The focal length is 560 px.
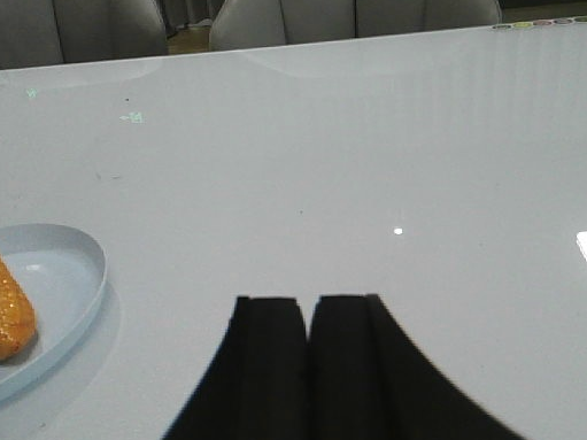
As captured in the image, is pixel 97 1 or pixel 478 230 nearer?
pixel 478 230

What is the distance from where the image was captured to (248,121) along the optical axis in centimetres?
61.9

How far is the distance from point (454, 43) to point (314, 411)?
75.6 cm

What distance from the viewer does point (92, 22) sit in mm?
1118

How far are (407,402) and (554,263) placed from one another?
1.094ft

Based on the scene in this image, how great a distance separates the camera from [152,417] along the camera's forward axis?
310 mm

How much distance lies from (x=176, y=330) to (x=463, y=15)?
714 mm

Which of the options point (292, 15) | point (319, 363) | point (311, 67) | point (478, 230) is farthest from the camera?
point (292, 15)

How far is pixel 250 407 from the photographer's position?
0.08 m

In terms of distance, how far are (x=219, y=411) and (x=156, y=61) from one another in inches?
32.34

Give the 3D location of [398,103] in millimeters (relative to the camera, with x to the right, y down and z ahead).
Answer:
(114, -127, 612)

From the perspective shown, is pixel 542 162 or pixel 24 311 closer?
pixel 24 311

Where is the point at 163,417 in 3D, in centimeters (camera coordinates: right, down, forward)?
(-6.9, 10.4, 30.9)

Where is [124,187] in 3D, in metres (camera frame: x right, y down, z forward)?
(-0.156, -0.030, 0.524)

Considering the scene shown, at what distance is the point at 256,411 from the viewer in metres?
0.08

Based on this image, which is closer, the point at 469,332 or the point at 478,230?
the point at 469,332

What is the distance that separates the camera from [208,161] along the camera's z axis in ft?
1.80

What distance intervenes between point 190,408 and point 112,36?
114.9 centimetres

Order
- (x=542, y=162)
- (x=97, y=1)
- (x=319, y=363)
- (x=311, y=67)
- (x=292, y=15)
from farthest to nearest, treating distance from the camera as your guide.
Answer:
(x=97, y=1)
(x=292, y=15)
(x=311, y=67)
(x=542, y=162)
(x=319, y=363)

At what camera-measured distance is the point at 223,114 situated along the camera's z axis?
642 millimetres

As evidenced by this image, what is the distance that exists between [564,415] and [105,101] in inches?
24.45

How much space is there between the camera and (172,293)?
39.1 centimetres

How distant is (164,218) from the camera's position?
0.47 meters
